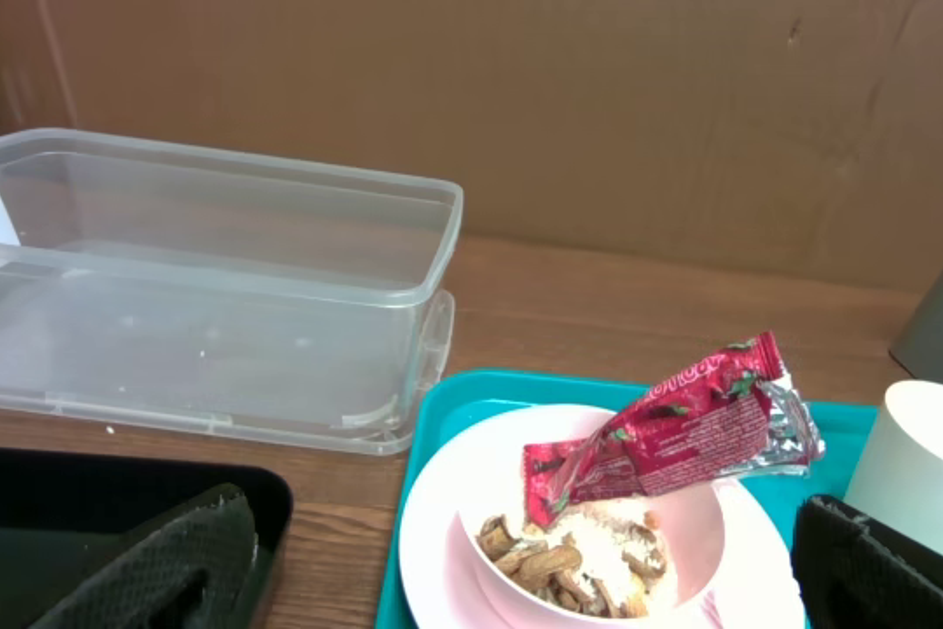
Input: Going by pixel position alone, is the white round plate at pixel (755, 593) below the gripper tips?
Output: Yes.
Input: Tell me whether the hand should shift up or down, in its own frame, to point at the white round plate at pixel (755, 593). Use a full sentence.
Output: To aim directly at the white round plate at pixel (755, 593), the end effector must shift, in its own frame, down.
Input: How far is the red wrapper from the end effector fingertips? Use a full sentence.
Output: From the end effector fingertips to the red wrapper it is 157 millimeters.
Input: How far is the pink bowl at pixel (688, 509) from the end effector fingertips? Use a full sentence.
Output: From the end effector fingertips to the pink bowl it is 189 millimeters.
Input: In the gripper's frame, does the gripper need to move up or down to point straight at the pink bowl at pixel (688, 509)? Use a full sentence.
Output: In the tool frame, pointing straight at the pink bowl at pixel (688, 509) requires the gripper to move down.
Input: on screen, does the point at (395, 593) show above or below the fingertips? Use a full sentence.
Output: In the photo, the point at (395, 593) is below the fingertips.
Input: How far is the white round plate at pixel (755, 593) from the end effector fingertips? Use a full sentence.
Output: From the end effector fingertips to the white round plate at pixel (755, 593) it is 207 millimeters.
